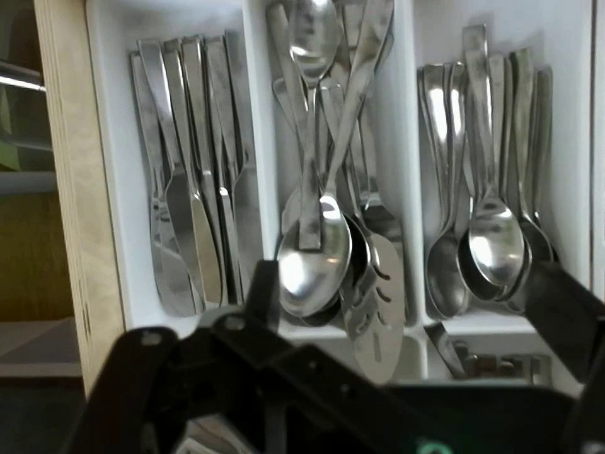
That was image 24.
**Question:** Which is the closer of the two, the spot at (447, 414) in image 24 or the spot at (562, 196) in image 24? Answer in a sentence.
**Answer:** Looking at the spot at (447, 414) in image 24 and the spot at (562, 196) in image 24, the camera sits closer to the spot at (447, 414) in image 24.

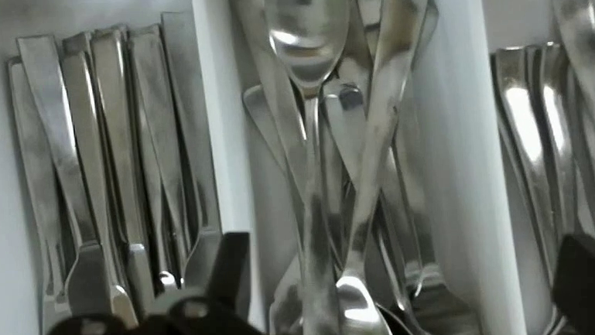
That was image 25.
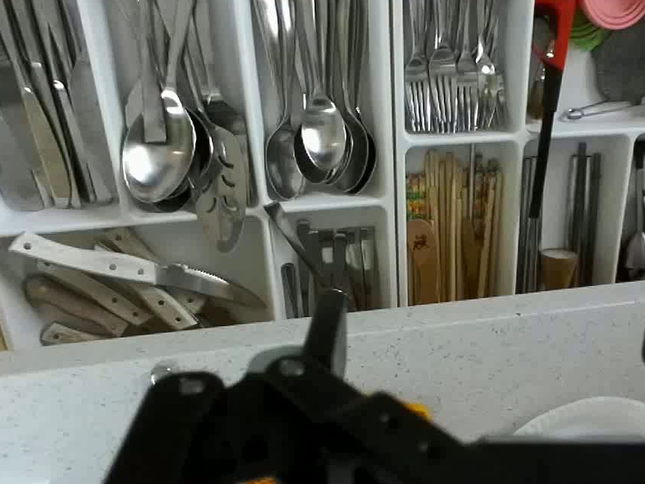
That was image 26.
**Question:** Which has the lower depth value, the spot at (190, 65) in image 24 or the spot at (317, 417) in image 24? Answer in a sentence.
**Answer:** Comparing the spot at (190, 65) in image 24 with the spot at (317, 417) in image 24, the nearer to the camera is the spot at (317, 417) in image 24.

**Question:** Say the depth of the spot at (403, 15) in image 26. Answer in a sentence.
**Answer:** The camera depth at the spot at (403, 15) in image 26 is 47.9 cm.

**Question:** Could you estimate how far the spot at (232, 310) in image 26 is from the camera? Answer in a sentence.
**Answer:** From where the picture was taken, the spot at (232, 310) in image 26 is about 60.1 cm away.

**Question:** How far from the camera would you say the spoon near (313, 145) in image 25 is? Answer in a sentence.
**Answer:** The spoon near (313, 145) in image 25 lies at roughly 27.8 cm from the camera.

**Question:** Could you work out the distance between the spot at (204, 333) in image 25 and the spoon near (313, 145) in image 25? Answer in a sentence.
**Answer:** The spoon near (313, 145) in image 25 lies at a distance from the spot at (204, 333) in image 25 of about 17.9 cm.

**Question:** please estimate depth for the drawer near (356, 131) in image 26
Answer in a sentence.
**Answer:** The camera sees the drawer near (356, 131) in image 26 at a depth of 52.9 cm.

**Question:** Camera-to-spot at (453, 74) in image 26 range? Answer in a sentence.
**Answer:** Looking through the camera, the spot at (453, 74) in image 26 is about 52.0 cm away.

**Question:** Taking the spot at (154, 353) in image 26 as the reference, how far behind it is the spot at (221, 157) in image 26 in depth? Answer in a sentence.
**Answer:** Relative to the camera, the spot at (221, 157) in image 26 is deeper than the spot at (154, 353) in image 26 by 7.4 cm.

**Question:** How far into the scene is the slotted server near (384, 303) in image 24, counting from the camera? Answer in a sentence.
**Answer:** The slotted server near (384, 303) in image 24 is at a depth of 36.3 cm.

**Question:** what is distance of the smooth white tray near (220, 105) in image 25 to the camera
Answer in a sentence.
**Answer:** The smooth white tray near (220, 105) in image 25 lies at roughly 26.3 cm from the camera.

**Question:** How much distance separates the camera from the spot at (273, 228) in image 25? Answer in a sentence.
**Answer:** The spot at (273, 228) in image 25 has a depth from the camera of 28.4 cm.

